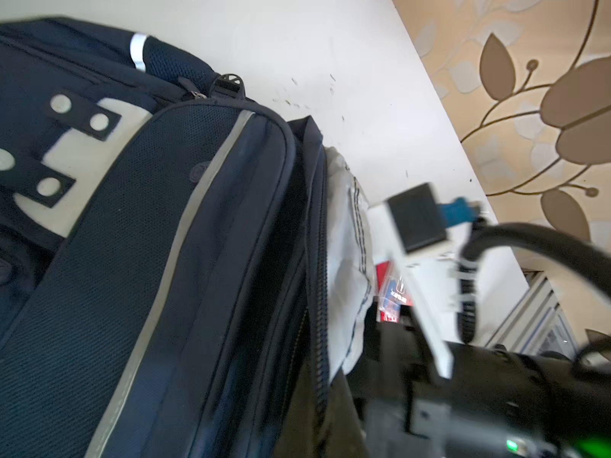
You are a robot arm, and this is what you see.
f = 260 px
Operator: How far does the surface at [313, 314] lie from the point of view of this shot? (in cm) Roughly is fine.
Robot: 8 cm
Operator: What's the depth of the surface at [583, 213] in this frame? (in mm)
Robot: 428 mm
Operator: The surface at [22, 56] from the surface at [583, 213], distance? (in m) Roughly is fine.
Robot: 0.78 m
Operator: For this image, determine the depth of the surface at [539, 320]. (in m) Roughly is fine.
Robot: 0.48 m
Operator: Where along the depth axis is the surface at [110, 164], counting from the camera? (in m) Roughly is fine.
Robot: 0.23 m
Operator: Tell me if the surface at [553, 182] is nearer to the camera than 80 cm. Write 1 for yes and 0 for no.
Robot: 1
